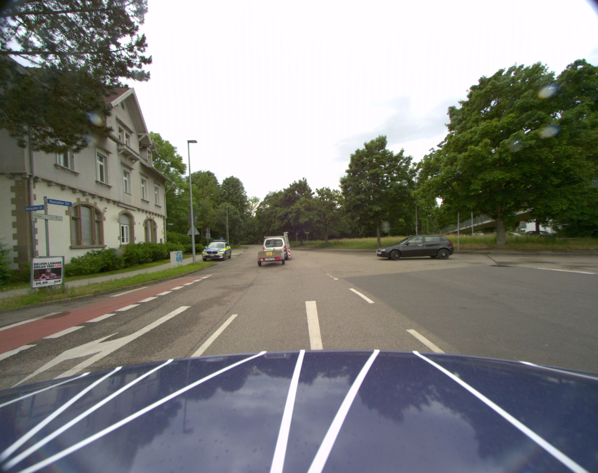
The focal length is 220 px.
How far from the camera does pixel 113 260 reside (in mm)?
12366

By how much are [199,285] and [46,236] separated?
882cm

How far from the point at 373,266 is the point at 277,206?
46.3 meters

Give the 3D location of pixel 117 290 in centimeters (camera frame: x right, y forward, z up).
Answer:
(-653, 803, -194)

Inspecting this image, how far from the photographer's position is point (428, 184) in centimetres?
1639

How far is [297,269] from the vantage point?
468 inches

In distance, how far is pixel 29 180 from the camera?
10.1 metres

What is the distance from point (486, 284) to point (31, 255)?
18079 millimetres

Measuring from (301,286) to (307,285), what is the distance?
29 cm

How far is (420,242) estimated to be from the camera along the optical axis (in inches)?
504

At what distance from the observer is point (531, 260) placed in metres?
11.7

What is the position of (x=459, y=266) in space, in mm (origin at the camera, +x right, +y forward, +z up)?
(7597, 10174, -1409)

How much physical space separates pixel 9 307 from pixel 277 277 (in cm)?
777

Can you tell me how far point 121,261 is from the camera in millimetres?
12811

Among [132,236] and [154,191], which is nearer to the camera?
[132,236]

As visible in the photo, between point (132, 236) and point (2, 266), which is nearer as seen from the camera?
point (2, 266)

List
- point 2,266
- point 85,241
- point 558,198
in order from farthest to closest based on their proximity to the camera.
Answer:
point 558,198 → point 85,241 → point 2,266

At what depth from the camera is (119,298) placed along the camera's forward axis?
7.27 meters

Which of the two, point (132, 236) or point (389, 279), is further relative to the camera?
point (132, 236)

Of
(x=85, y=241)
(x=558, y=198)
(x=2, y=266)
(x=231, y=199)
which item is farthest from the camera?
(x=231, y=199)

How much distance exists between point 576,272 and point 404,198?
15.0 m

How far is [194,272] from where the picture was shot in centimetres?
1236

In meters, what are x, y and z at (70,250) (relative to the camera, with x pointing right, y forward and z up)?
(-12.51, 12.27, -0.79)
